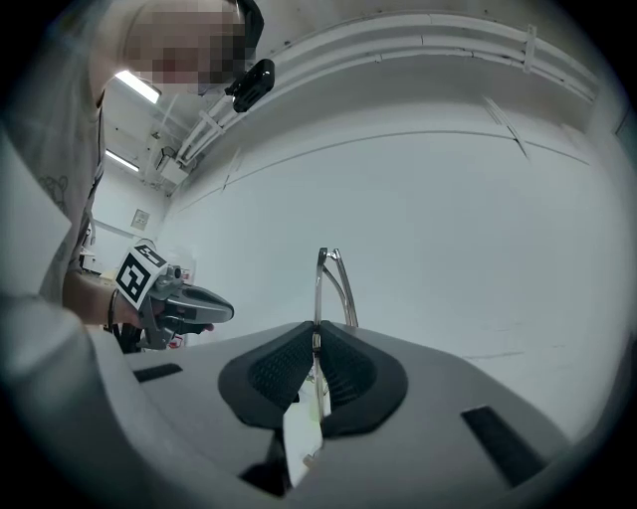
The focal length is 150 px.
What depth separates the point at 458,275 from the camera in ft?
1.39

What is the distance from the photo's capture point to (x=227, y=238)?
42.06 inches

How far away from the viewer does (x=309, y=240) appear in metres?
0.72

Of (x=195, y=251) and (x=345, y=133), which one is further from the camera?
(x=195, y=251)

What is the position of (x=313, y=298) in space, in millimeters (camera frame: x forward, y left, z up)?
(637, 34, -200)

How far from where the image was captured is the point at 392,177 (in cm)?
62.1

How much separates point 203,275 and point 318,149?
1.37 m

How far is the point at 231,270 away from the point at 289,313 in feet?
1.84

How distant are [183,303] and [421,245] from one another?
679 millimetres

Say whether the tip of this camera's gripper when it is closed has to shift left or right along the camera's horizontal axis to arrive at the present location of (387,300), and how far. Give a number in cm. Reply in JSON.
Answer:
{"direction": "right", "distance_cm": 25.3}

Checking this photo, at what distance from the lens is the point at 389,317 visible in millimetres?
493

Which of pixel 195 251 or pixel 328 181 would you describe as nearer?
pixel 328 181

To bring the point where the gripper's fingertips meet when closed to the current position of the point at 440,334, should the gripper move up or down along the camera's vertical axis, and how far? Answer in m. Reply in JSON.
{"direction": "down", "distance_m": 0.230}

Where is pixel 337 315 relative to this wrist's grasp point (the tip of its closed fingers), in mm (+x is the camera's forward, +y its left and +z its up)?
(469, -76, -199)

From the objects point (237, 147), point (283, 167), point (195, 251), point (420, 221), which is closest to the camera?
point (420, 221)

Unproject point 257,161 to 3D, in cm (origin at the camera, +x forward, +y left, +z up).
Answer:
(120.2, 58.5, 84.4)

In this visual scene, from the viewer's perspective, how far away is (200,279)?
1.13 meters

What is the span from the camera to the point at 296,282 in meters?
0.69

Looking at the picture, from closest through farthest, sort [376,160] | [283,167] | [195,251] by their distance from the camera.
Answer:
[376,160], [283,167], [195,251]

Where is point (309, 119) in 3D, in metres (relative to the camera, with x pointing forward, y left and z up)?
(1.063, 0.103, 1.171)

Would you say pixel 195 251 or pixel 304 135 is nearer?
pixel 304 135

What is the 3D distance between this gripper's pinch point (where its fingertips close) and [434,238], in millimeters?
593

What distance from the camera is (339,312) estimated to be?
0.58 meters

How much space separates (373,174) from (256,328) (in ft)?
3.27

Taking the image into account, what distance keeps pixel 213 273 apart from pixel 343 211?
42.85 inches

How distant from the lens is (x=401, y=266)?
522mm

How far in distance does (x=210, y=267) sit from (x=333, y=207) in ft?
3.63
